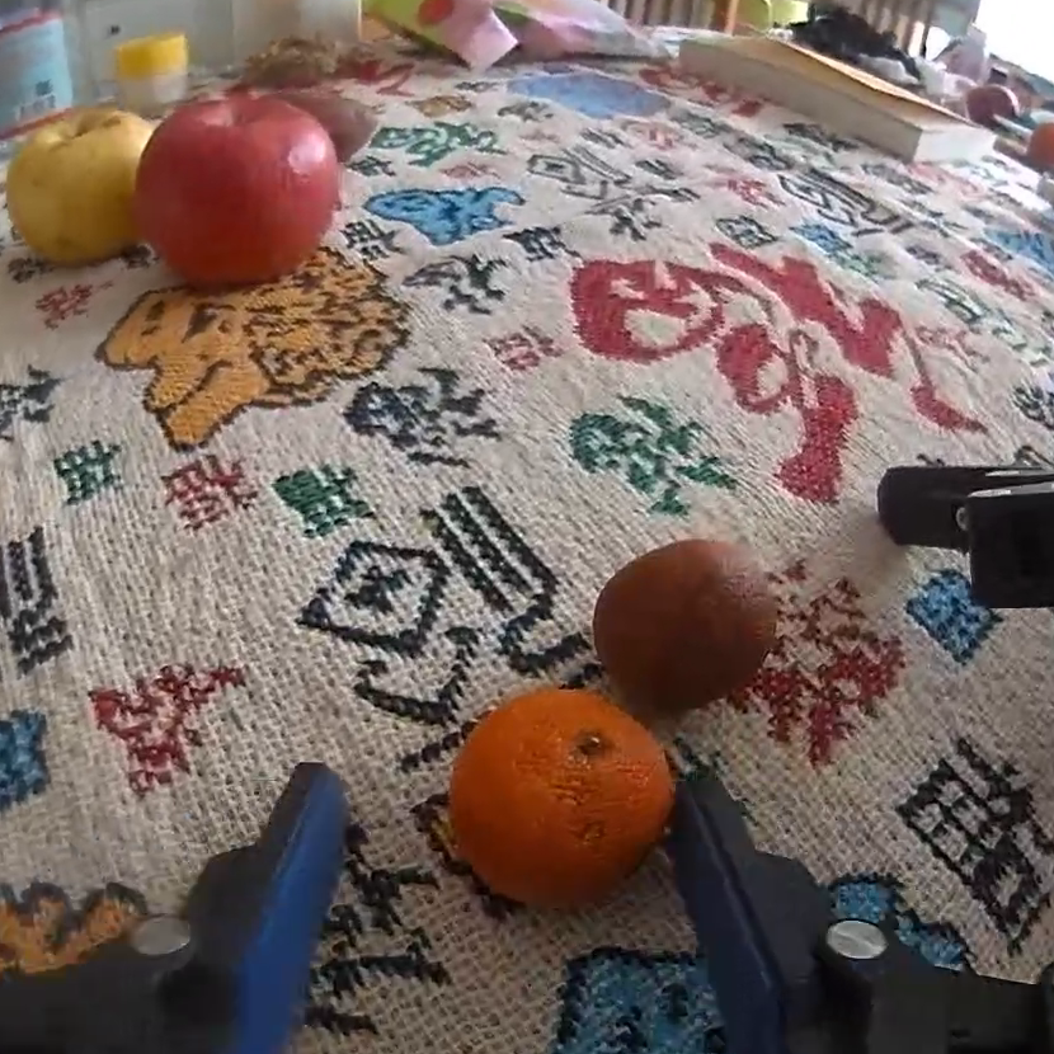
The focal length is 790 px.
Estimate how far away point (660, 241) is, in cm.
26.1
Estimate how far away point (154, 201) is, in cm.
20.1
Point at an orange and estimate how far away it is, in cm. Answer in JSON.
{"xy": [559, 785], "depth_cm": 10.4}
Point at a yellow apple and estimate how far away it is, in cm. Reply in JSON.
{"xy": [71, 172], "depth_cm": 21.4}
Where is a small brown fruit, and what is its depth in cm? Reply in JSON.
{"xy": [686, 624], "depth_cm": 12.3}
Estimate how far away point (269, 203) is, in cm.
20.5
